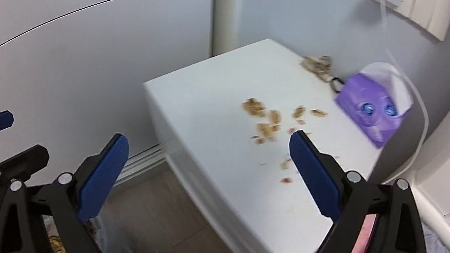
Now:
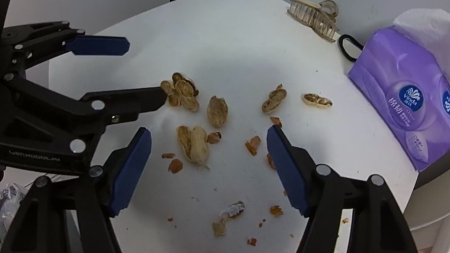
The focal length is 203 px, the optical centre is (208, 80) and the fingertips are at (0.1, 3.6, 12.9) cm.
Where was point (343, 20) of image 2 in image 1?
[336, 68]
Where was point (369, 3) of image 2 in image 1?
[351, 58]
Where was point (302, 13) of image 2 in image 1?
[309, 64]
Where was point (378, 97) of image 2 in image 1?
[351, 110]
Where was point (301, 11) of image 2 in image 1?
[308, 63]
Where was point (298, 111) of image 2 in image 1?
[308, 118]
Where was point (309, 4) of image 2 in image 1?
[313, 59]
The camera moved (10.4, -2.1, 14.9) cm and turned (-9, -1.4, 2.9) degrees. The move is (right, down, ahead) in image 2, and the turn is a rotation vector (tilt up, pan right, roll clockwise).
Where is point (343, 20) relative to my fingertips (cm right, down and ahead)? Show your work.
In image 1: (336, 68)
Lens distortion: too large to triangulate
Depth by eye ≈ 22.2 cm
Right of the camera ≈ 18.5 cm
Down from the camera ≈ -8.3 cm
Offset = (right, down, depth) - fingertips = (18.5, -8.3, 22.2) - (0.1, 3.6, 12.9) = (18.4, -11.9, 9.3) cm
Is that point where the fingertips would close? no
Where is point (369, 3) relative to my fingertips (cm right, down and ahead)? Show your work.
In image 1: (351, 58)
Lens distortion: too large to triangulate
Depth by eye ≈ 17.8 cm
Right of the camera ≈ 20.0 cm
Down from the camera ≈ -9.6 cm
Offset = (right, down, depth) - fingertips = (20.0, -9.6, 17.8) - (0.1, 3.6, 12.9) = (19.9, -13.2, 4.9) cm
Is that point where the fingertips would close? no
